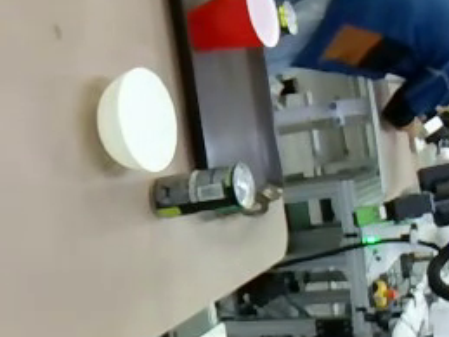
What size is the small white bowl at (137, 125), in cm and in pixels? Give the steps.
Real size ~ 10.5 cm
Edges: (132, 70), (141, 169)
Size in the image = sqrt((141 - 132)**2 + (169 - 70)**2) = 99 px
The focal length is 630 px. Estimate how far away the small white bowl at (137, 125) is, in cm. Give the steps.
Depth = focal length * real size / size in the image = 630 * 10.5 / 99 = 66.8 cm
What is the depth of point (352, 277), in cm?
216.9
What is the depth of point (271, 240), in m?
1.084
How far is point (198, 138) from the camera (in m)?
0.853
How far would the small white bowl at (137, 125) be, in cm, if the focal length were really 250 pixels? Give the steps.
Depth = focal length * real size / size in the image = 250 * 10.5 / 99 = 26.5 cm
